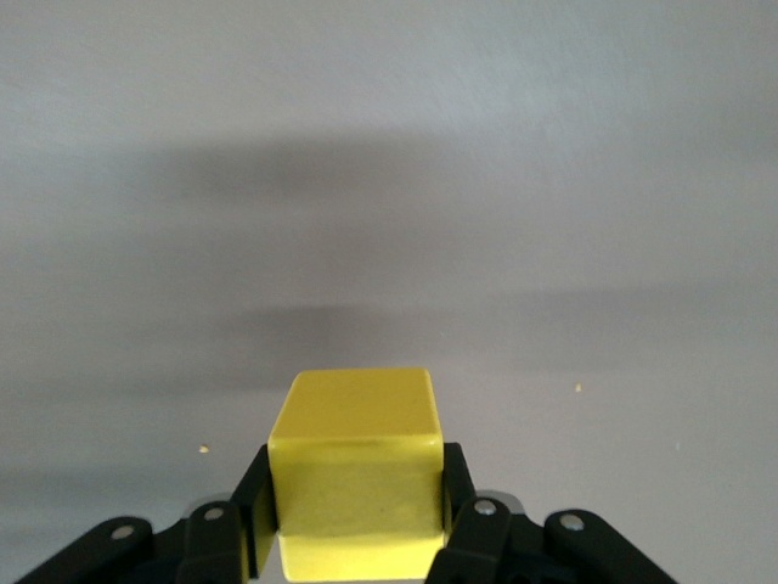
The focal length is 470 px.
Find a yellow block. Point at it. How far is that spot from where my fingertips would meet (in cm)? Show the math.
Where the fingertips would meet: at (360, 465), depth ≈ 16.4 cm
Yellow block: at (355, 444), depth ≈ 13.1 cm
Ahead = object depth - fingertip depth = 13.1 - 16.4 = -3.3 cm
Right of the fingertips ≈ 0.1 cm
Down from the fingertips ≈ -1.8 cm
Distance = sqrt(ahead^2 + right^2 + down^2) = sqrt((-3.3)^2 + 0.1^2 + (-1.8)^2) = 3.8 cm
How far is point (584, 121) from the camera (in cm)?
23.7
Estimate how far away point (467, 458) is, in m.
0.31
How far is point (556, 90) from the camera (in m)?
0.23
